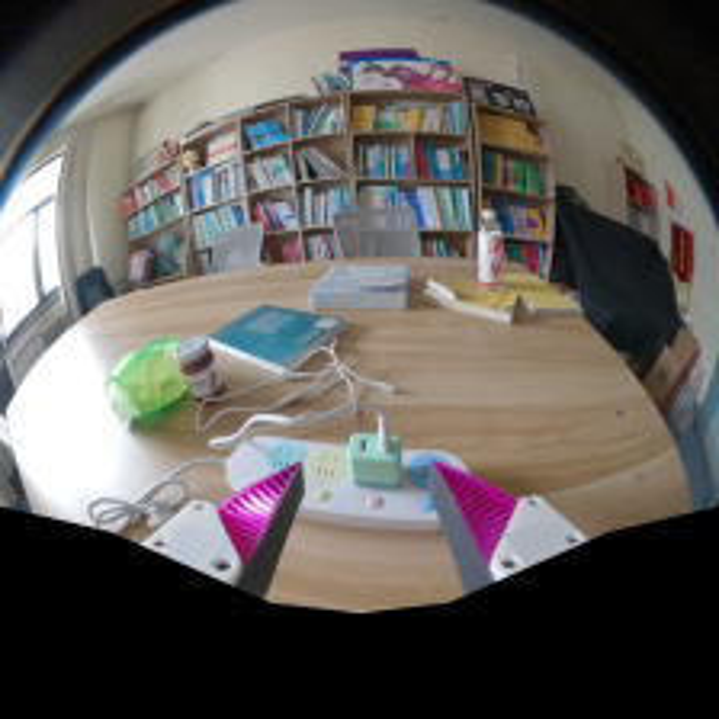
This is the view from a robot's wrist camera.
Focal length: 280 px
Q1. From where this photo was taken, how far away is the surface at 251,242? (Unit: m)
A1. 1.86

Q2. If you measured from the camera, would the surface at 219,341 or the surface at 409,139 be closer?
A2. surface at 219,341

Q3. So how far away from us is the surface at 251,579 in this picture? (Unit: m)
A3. 0.06

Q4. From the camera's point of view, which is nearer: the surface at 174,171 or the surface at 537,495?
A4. surface at 537,495

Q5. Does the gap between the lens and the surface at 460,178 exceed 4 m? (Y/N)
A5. N

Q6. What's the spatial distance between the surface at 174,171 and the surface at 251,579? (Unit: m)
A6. 2.92

